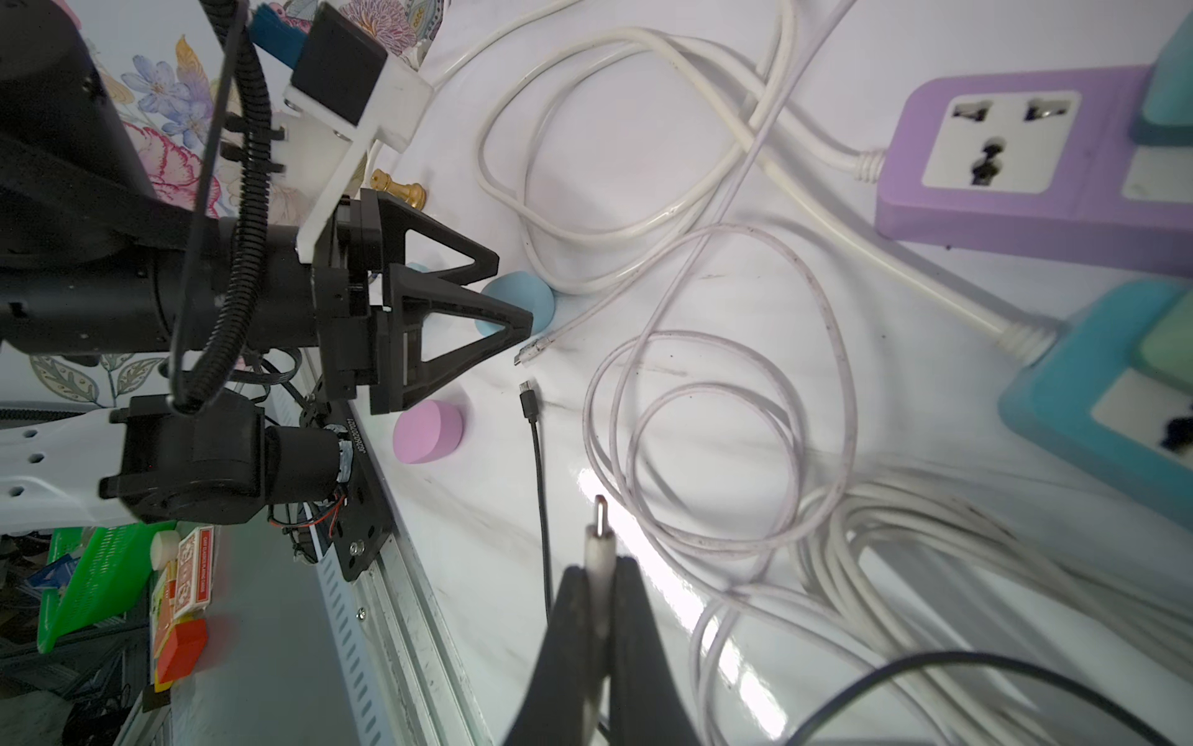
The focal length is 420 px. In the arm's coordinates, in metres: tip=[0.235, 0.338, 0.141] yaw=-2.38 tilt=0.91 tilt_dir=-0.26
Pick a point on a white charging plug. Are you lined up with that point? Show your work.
White charging plug: at (597, 539)
Going straight down, the gripper lands at: (726, 543)
Error right in the picture ≈ 0.009 m (measured in the arm's xy plane; from this camera angle, the point appears left of the landing spot)
Error up in the picture ≈ 0.012 m
Picture right, in the arm's axes = (cos(yaw), sin(yaw)) = (cos(-2.38), sin(-2.38)) = (-0.724, -0.690)
Picture up, in the arm's axes = (-sin(yaw), cos(yaw)) = (0.690, -0.724)
Move = error right * picture right + error up * picture up = 0.009 * (-0.724, -0.690) + 0.012 * (0.690, -0.724) = (0.002, -0.015) m
Target = tip + move = (0.235, 0.338) + (0.002, -0.015) = (0.237, 0.323) m
Distance to move = sqrt(0.002^2 + (-0.015)^2) = 0.015 m
Lined up (within 0.02 m)? 0.015 < 0.02, so yes
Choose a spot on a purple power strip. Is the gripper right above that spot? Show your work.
Purple power strip: at (1033, 168)
Going straight down, the gripper lands at: (726, 543)
Error right in the picture ≈ 0.116 m
Error up in the picture ≈ 0.117 m
Picture right, in the arm's axes = (cos(yaw), sin(yaw)) = (cos(-2.38), sin(-2.38)) = (-0.724, -0.690)
Picture up, in the arm's axes = (-sin(yaw), cos(yaw)) = (0.690, -0.724)
Move = error right * picture right + error up * picture up = 0.116 * (-0.724, -0.690) + 0.117 * (0.690, -0.724) = (-0.003, -0.165) m
Target = tip + move = (0.235, 0.338) + (-0.003, -0.165) = (0.232, 0.173) m
Distance to move = sqrt((-0.003)^2 + (-0.165)^2) = 0.165 m
Lined up (within 0.02 m)? 0.165 >= 0.02, so no
